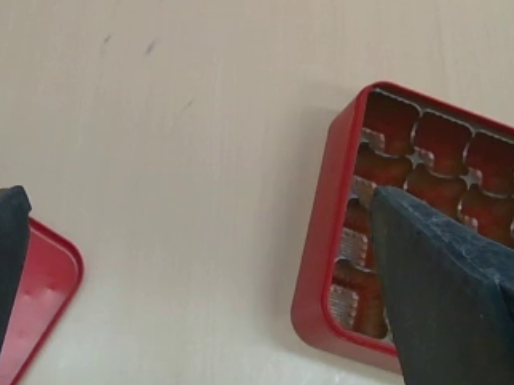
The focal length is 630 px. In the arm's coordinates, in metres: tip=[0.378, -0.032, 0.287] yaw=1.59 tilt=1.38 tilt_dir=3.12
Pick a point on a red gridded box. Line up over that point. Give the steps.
Red gridded box: pixel (503, 181)
Where the gripper would land: (113, 357)
Gap right in the picture ≈ 0.278 m
Gap up in the picture ≈ 0.129 m
Picture right, in the arm's axes = (cos(yaw), sin(yaw)) = (cos(1.59), sin(1.59)) = (-0.019, 1.000)
Picture up, in the arm's axes = (-sin(yaw), cos(yaw)) = (-1.000, -0.019)
Move = gap right × picture right + gap up × picture up = 0.278 × (-0.019, 1.000) + 0.129 × (-1.000, -0.019) = (-0.134, 0.276) m
Goal = tip + move = (0.378, -0.032) + (-0.134, 0.276) = (0.244, 0.244) m
Length of the move = √((-0.134)² + 0.276²) = 0.307 m
Lined up before moving (within 0.02 m)? 0.307 ≥ 0.02, so no
